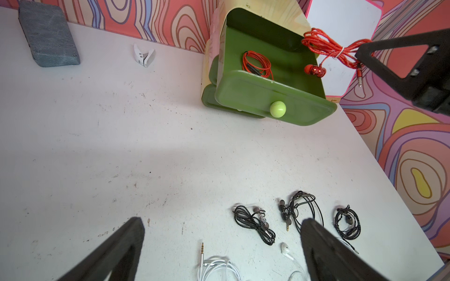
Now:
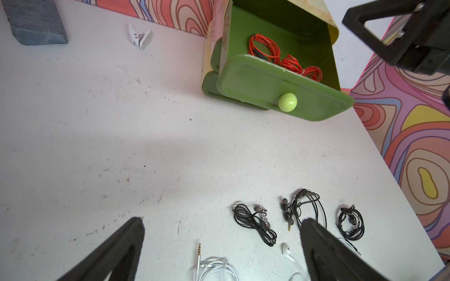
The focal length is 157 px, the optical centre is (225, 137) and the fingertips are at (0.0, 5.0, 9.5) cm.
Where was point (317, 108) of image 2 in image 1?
[308, 114]
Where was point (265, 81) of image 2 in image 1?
[257, 91]
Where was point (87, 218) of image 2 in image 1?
[99, 221]
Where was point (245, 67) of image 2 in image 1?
[239, 80]
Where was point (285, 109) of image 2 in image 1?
[276, 115]
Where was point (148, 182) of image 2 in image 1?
[153, 186]
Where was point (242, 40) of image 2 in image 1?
[236, 56]
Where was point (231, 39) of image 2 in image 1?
[226, 56]
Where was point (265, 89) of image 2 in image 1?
[257, 99]
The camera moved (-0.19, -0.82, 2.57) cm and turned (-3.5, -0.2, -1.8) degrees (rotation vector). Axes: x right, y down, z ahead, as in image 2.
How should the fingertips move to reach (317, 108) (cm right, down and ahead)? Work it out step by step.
In image 1: (308, 114)
Lens distortion: small
With the camera's turn undone = (308, 114) rotated by (3.5, 0.2, 1.8) degrees = (310, 107)
Disparity in x = 310 - 317 = -7 px, too small to triangulate
Depth: about 23.4 cm
Right of the camera: about 13.7 cm
Down from the camera: about -4.1 cm
From the fingertips = (right, down, depth) - fingertips = (13.7, -4.1, 23.4) - (0.0, 5.0, 9.5) = (13.7, -9.1, 13.9) cm
Between the fingers? no
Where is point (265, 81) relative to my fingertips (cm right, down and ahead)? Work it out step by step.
In image 1: (257, 91)
Lens distortion: small
With the camera's turn undone = (257, 91) rotated by (3.5, 0.2, 1.8) degrees = (260, 81)
Disparity in x = 260 - 265 = -5 px, too small to triangulate
Depth: about 19.2 cm
Right of the camera: about 4.9 cm
Down from the camera: about -6.5 cm
From the fingertips = (right, down, depth) - fingertips = (4.9, -6.5, 19.2) - (0.0, 5.0, 9.5) = (4.9, -11.5, 9.7) cm
Between the fingers? no
